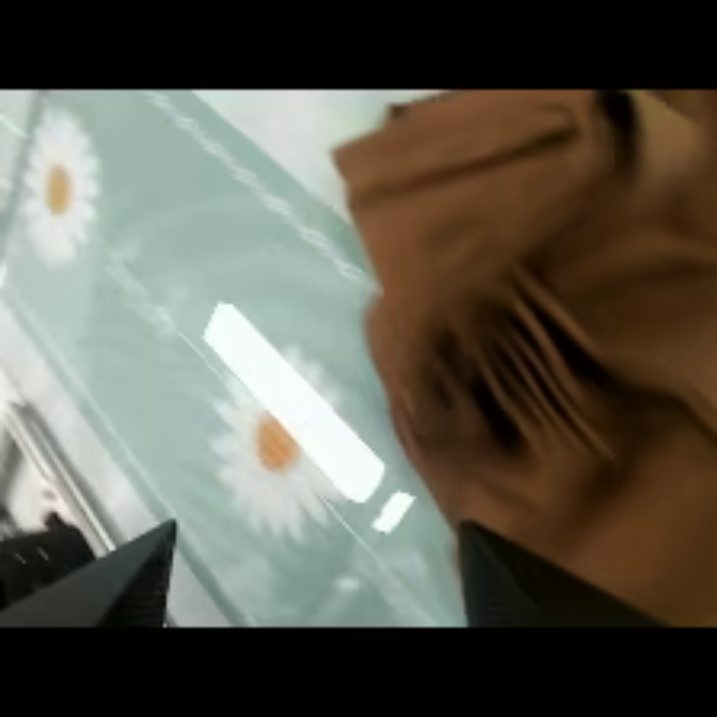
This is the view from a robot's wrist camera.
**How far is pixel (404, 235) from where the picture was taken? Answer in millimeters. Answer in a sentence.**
The z-distance from the camera to pixel (404, 235) is 354 millimeters.

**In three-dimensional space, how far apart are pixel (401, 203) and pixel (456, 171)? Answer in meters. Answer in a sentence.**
Taking depth into account, pixel (401, 203) and pixel (456, 171) are 0.033 meters apart.

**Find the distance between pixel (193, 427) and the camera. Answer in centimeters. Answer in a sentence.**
Pixel (193, 427) has a depth from the camera of 51.0 centimeters.

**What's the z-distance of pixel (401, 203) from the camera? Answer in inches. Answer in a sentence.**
Pixel (401, 203) is at a depth of 14.0 inches.

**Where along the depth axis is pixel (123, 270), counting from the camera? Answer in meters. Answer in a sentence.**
The camera sees pixel (123, 270) at a depth of 0.547 meters.

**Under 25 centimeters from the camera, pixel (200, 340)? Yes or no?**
No

